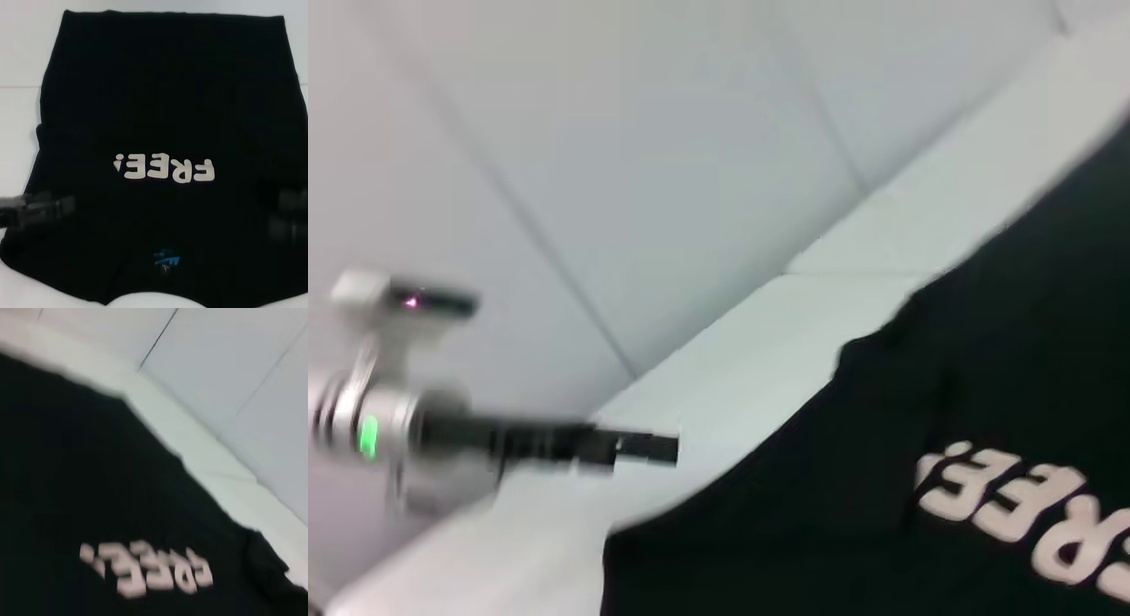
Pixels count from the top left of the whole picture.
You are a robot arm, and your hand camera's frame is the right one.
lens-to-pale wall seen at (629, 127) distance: 35.3 inches.
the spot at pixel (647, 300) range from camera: 36.6 inches.
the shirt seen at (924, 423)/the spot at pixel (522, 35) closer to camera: The shirt seen at (924, 423).
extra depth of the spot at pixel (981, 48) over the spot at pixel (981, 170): 8.6 inches.
